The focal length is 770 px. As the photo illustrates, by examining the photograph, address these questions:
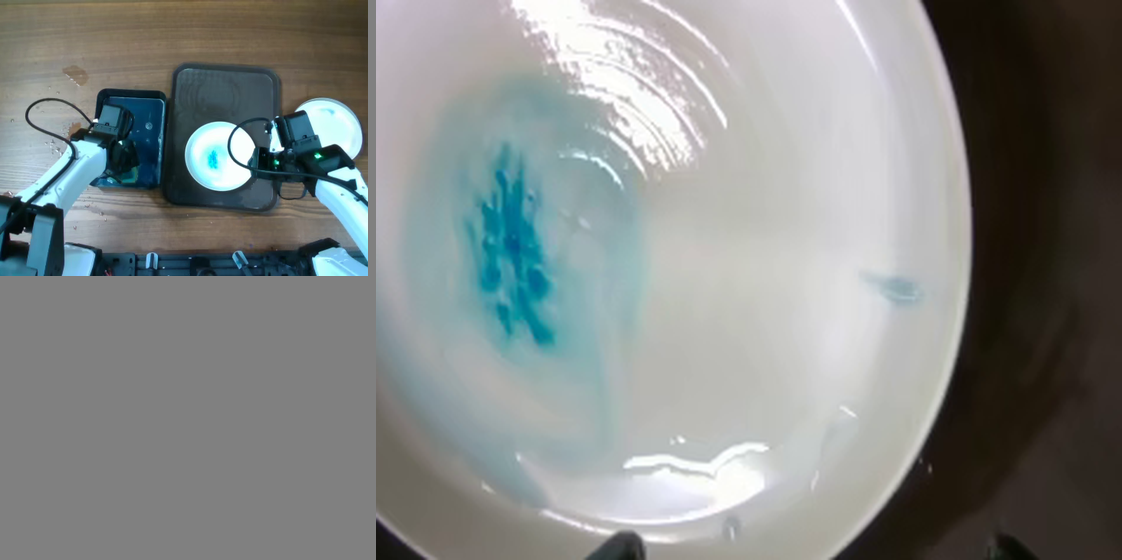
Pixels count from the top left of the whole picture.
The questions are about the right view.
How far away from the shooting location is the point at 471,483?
0.685ft

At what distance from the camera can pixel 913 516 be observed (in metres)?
0.166

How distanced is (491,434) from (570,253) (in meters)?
0.057

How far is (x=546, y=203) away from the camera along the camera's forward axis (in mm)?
184

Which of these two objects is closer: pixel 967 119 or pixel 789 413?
pixel 967 119

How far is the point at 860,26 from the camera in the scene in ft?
0.482

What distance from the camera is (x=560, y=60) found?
0.176 m

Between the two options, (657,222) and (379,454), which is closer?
(657,222)

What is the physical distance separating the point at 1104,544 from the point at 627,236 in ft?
0.403

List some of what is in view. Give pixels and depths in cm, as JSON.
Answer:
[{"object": "dirty plate", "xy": [777, 269], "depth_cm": 16.4}]

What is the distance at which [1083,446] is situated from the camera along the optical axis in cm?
14.8

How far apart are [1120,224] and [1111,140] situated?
1.6 cm

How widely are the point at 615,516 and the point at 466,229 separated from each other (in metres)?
0.081

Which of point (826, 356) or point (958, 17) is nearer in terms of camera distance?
point (958, 17)

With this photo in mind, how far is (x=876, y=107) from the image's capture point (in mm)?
149

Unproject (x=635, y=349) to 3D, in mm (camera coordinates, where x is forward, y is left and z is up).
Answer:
(183, 26, -16)

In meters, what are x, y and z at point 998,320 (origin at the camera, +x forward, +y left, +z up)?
(0.150, -0.050, -0.008)

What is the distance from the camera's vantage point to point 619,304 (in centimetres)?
18.2
